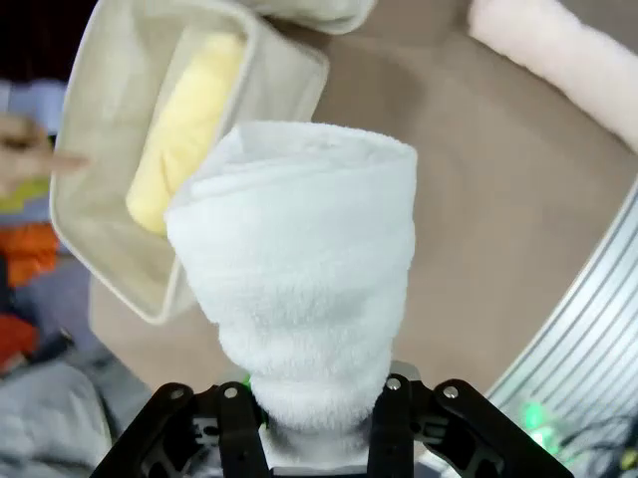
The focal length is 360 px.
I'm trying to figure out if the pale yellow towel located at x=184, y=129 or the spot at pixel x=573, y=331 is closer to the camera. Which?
The pale yellow towel located at x=184, y=129

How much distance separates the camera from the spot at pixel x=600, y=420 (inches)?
~16.9 in

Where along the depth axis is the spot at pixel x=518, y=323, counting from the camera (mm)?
~328 mm

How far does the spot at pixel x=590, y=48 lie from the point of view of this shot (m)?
~0.187 m

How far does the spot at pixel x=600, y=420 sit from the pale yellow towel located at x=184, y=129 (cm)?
~75.7 cm

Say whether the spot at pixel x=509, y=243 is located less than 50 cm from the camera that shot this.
Yes

